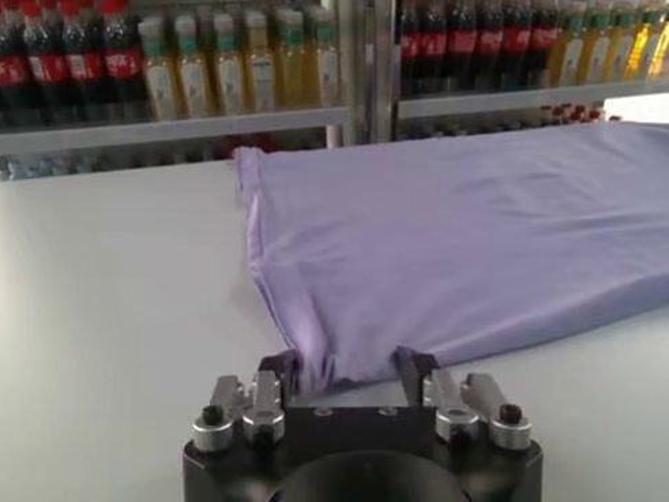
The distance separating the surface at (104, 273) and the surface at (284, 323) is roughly 0.149 m.
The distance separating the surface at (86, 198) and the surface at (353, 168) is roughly 0.267 m.
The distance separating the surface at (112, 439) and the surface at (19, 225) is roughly 0.271 m.
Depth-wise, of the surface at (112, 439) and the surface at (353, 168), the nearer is the surface at (112, 439).
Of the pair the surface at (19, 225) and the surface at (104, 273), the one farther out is the surface at (19, 225).
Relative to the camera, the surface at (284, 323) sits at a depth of 0.258 m.
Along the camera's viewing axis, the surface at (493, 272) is 0.311 m out.
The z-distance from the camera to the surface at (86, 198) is 0.423 m.
